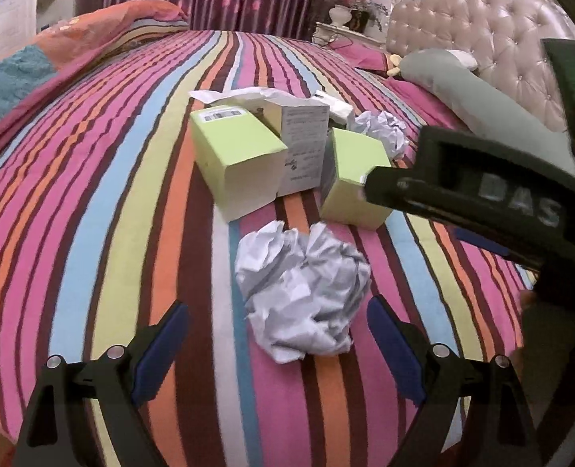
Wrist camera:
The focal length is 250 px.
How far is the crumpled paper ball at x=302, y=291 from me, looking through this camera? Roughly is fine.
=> 11 cm.
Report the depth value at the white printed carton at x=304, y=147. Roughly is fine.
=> 19 cm.
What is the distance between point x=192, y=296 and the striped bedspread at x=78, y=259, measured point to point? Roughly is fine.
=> 10 cm.
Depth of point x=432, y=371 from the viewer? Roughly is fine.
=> 6 cm.
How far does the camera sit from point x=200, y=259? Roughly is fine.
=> 16 cm.
